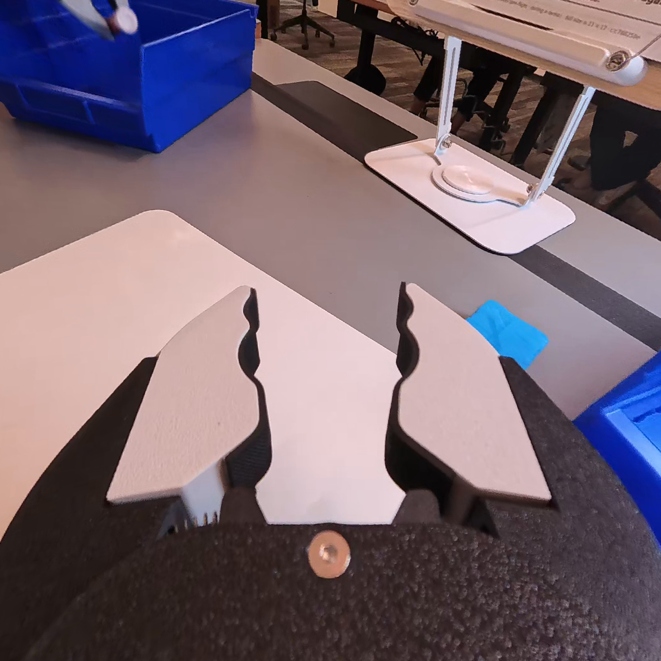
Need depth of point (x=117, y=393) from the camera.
82 mm.
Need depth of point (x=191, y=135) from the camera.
416 mm.
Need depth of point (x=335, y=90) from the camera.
584 mm.
